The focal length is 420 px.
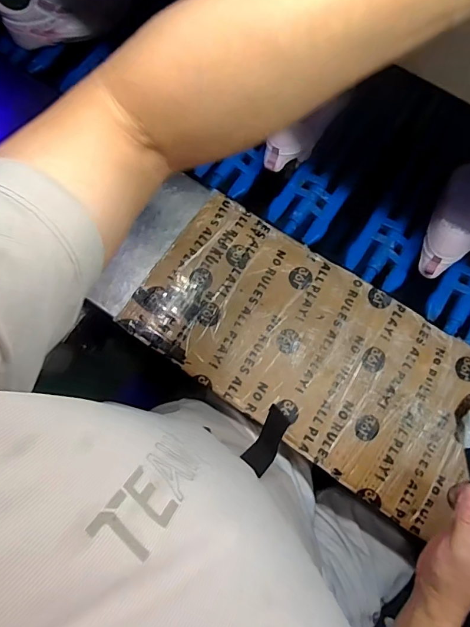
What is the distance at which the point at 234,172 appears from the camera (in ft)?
2.178

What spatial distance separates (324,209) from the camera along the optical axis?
65.1 cm

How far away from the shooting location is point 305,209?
2.124 feet

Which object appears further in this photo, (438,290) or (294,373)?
(438,290)

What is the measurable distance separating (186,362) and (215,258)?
0.495 feet

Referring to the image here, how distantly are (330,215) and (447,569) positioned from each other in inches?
18.30

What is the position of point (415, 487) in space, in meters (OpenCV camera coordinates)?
(0.229, 0.219, 0.542)

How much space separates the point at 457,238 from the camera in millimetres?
555

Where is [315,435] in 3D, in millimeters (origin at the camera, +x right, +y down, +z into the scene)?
(105, 157, 552)

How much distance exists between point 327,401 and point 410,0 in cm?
45.1

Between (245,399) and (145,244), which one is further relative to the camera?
(145,244)

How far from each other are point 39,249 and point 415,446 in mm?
524

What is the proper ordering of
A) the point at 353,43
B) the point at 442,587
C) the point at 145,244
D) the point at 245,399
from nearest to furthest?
1. the point at 353,43
2. the point at 442,587
3. the point at 245,399
4. the point at 145,244

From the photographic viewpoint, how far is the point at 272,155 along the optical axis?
61.6cm

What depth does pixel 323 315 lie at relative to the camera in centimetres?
57.9

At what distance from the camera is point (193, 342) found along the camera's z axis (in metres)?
0.575

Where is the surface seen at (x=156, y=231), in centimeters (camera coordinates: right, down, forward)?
(-11.8, -12.3, 62.2)

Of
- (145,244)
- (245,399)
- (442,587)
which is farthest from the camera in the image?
(145,244)

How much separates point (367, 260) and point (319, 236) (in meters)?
0.081

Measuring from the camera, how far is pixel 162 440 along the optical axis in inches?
9.23

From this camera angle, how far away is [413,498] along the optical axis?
0.540 metres

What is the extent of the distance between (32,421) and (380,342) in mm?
485

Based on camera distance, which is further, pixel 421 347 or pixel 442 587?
pixel 421 347
